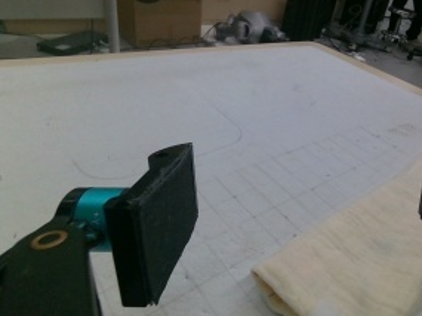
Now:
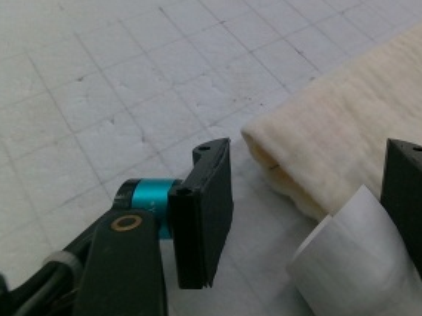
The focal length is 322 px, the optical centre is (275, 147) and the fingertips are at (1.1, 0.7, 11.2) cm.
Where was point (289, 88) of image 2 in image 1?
[280, 242]
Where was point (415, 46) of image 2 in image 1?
[357, 214]
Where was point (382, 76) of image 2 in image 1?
[337, 234]
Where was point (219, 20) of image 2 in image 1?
[233, 194]
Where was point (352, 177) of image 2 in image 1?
[320, 295]
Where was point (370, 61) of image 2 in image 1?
[330, 224]
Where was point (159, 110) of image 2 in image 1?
[196, 257]
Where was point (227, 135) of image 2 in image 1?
[241, 274]
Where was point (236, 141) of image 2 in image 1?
[247, 278]
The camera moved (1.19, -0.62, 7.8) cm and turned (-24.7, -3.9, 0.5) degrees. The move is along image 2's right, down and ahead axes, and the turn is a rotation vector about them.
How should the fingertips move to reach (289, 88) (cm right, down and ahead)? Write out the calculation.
In image 1: (280, 242)
Lens distortion: small
With the camera's turn undone = (280, 242) rotated by (24.7, 3.9, -0.5) degrees = (302, 100)
Parallax in x = 302 - 289 = 13 px
Pixels from centre = 302 - 275 = 27 px
Depth = (focal length * move right - pixels from centre * move ahead) / parallax = (322 * 1.19 - 27 * 7.8) / 13 = (383.18 - 210.6) / 13 = 172.58 / 13 = 13.3 cm
Right of the camera = (x - centre x) * depth / focal length = (289 - 275) * 13.3 / 322 = 0.6 cm
Down from the camera = (y - centre y) * depth / focal length = (88 - 147) * 13.3 / 322 = -2.4 cm
Offset = (right, down, depth) - fingertips = (0.6, -2.4, 13.3) - (1.1, 0.7, 11.2) = (-0.5, -3.1, 2.1) cm
Between the fingers? no
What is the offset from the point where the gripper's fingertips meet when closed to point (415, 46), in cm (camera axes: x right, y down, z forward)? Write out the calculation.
In image 1: (357, 214)
Lens distortion: small
With the camera's turn undone = (357, 214) rotated by (24.7, 3.9, -0.5) degrees = (382, 72)
Parallax in x = 382 - 415 = -33 px
Pixels from centre = 382 - 275 = 107 px
Depth = (focal length * move right - pixels from centre * move ahead) / parallax = (322 * 1.19 - 107 * 7.8) / (-33) = (383.18 - 834.6) / (-33) = -451.42 / (-33) = 13.7 cm
Right of the camera = (x - centre x) * depth / focal length = (415 - 275) * 13.7 / 322 = 6.0 cm
Down from the camera = (y - centre y) * depth / focal length = (46 - 147) * 13.7 / 322 = -4.3 cm
Offset = (right, down, depth) - fingertips = (6.0, -4.3, 13.7) - (1.1, 0.7, 11.2) = (4.9, -5.0, 2.5) cm
Between the fingers? no
